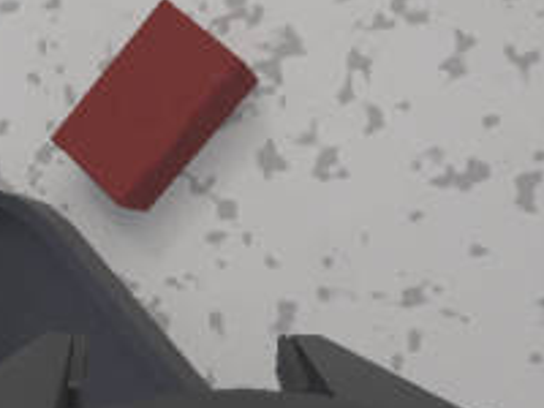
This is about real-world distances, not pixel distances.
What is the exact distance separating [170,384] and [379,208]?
0.227 ft

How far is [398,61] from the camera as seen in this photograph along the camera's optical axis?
0.19m

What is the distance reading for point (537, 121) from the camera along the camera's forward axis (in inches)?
7.09

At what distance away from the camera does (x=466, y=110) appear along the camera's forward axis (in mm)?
183

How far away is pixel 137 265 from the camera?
19.4 centimetres

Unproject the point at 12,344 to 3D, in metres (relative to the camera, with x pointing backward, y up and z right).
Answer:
(-0.196, -0.042, -0.077)

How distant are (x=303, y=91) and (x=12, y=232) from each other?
3.71 inches

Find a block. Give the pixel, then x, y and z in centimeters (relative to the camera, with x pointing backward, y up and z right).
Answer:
[153,107], at (-17.3, 2.4, -3.1)

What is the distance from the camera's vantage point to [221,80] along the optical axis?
0.560 feet

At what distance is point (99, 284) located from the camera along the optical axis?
0.589ft

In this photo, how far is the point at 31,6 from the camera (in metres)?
0.21

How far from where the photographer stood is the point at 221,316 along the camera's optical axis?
0.620 ft

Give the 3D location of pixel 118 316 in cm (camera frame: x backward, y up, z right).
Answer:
(-17.8, -3.0, -4.1)
